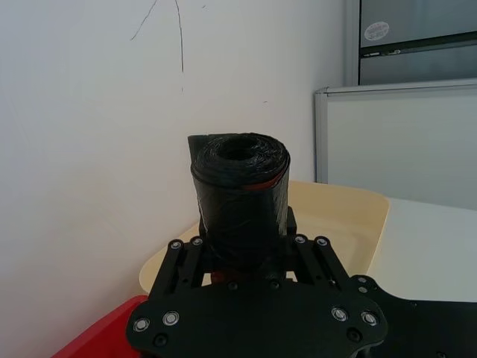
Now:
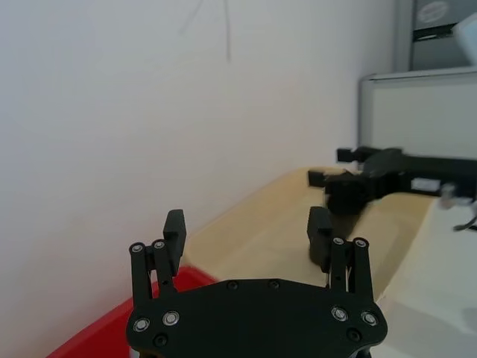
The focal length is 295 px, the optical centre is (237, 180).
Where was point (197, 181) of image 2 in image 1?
[150, 201]
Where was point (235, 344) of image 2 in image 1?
on the gripper
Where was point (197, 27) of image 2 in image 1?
[146, 35]
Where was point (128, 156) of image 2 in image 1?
[66, 177]
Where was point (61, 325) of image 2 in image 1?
out of view
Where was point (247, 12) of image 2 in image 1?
[200, 22]
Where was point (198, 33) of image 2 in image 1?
[147, 42]
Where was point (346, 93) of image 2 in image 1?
[302, 106]
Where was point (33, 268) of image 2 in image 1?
out of view
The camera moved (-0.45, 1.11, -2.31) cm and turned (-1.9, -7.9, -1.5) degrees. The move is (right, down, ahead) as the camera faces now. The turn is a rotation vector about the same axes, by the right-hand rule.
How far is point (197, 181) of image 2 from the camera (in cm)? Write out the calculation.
Same point in image 1: (150, 201)
Lens distortion: small
Without the rotation = (150, 201) rotated by (1.9, 7.9, 1.5) degrees = (192, 189)
Disparity in y = 189 - 181 = 8 px, too small to triangulate
Estimated depth ~ 42.2 cm
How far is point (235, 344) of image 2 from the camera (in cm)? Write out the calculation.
Same point in image 1: it moves with the camera, so can't triangulate
Estimated depth ~ 10.3 cm
